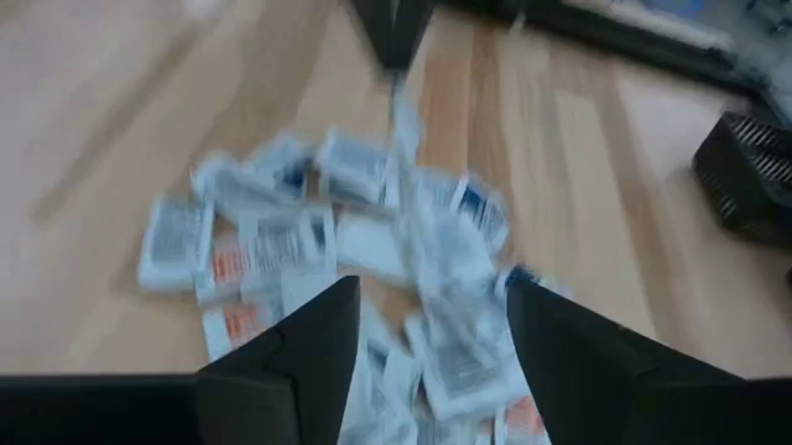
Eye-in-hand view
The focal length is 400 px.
**Question:** Measure how far the black basket located at (x=744, y=155) is from the gripper's fingertips. Report lengths in mm.
**Answer:** 342 mm

